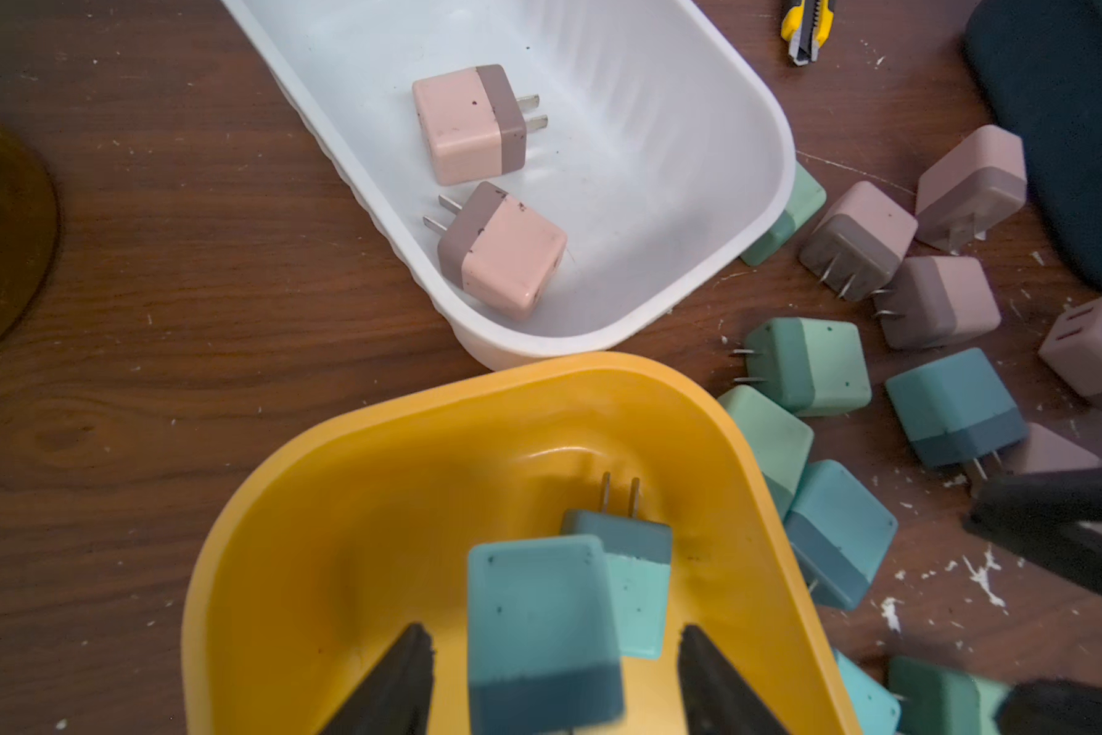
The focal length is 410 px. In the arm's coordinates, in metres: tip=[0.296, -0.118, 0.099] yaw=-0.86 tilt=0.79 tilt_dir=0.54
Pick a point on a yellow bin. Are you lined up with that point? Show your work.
Yellow bin: at (344, 535)
Where the gripper would land if lowered vertically: (548, 632)
Offset right in the image ≈ -0.067 m
Offset up in the image ≈ 0.020 m
Image right, in the arm's axes = (cos(yaw), sin(yaw)) = (cos(-0.86), sin(-0.86)) = (0.652, -0.758)
Image up, in the arm's axes = (-sin(yaw), cos(yaw)) = (0.758, 0.652)
Move = offset right * image right + offset up * image up = -0.067 * (0.652, -0.758) + 0.020 * (0.758, 0.652) = (-0.029, 0.064) m
Goal = tip + move = (0.296, -0.118) + (-0.029, 0.064) = (0.267, -0.054) m
Length of the move = sqrt((-0.029)^2 + 0.064^2) = 0.070 m
Lined up (within 0.02 m)? 0.070 >= 0.02, so no
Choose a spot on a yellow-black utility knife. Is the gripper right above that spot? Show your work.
Yellow-black utility knife: at (808, 18)
Where the gripper would land if lowered vertically: (548, 632)
Offset right in the image ≈ 0.186 m
Offset up in the image ≈ 0.325 m
Image right, in the arm's axes = (cos(yaw), sin(yaw)) = (cos(-0.86), sin(-0.86)) = (0.652, -0.758)
Image up, in the arm's axes = (-sin(yaw), cos(yaw)) = (0.758, 0.652)
Move = offset right * image right + offset up * image up = 0.186 * (0.652, -0.758) + 0.325 * (0.758, 0.652) = (0.368, 0.071) m
Goal = tip + move = (0.296, -0.118) + (0.368, 0.071) = (0.664, -0.047) m
Length of the move = sqrt(0.368^2 + 0.071^2) = 0.375 m
Lined up (within 0.02 m)? 0.375 >= 0.02, so no
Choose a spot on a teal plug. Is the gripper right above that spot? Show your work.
Teal plug: at (804, 355)
Where the gripper would land if lowered vertically: (548, 632)
Offset right in the image ≈ 0.131 m
Offset up in the image ≈ 0.093 m
Image right, in the arm's axes = (cos(yaw), sin(yaw)) = (cos(-0.86), sin(-0.86)) = (0.652, -0.758)
Image up, in the arm's axes = (-sin(yaw), cos(yaw)) = (0.758, 0.652)
Move = offset right * image right + offset up * image up = 0.131 * (0.652, -0.758) + 0.093 * (0.758, 0.652) = (0.156, -0.039) m
Goal = tip + move = (0.296, -0.118) + (0.156, -0.039) = (0.452, -0.157) m
Length of the move = sqrt(0.156^2 + (-0.039)^2) = 0.161 m
Lined up (within 0.02 m)? 0.161 >= 0.02, so no
